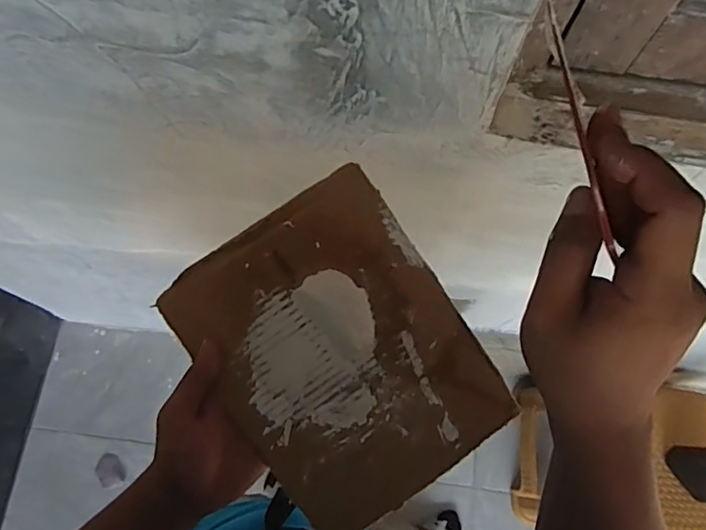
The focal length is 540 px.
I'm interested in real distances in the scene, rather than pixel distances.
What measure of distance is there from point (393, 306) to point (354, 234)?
0.07 metres

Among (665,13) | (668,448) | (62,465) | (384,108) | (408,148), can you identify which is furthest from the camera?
(62,465)

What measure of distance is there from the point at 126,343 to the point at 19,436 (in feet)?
1.21

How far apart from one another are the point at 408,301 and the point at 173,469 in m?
0.21

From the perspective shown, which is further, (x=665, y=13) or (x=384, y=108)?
(x=384, y=108)

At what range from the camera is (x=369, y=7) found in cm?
31.0

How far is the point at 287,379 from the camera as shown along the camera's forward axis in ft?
1.35

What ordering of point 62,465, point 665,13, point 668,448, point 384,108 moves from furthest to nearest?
point 62,465, point 668,448, point 384,108, point 665,13

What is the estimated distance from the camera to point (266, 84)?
387 millimetres

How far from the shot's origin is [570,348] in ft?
0.82

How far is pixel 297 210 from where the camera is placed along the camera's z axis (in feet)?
1.38

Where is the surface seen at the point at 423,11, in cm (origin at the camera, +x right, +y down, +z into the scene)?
(4.0, -14.2, 30.8)

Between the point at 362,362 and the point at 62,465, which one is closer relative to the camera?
the point at 362,362

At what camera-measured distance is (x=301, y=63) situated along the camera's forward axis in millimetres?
361

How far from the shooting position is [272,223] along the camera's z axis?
416 mm

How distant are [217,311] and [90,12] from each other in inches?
8.37

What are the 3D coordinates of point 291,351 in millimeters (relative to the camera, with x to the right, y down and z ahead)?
(-47, 67, 413)

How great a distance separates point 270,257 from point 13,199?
18.81 inches

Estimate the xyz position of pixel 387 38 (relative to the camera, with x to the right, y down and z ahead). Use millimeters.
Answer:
(21, -136, 330)

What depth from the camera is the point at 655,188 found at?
218 mm

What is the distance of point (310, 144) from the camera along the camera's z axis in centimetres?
45.4

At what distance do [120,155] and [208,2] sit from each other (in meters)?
0.26

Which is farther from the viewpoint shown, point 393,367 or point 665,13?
point 393,367
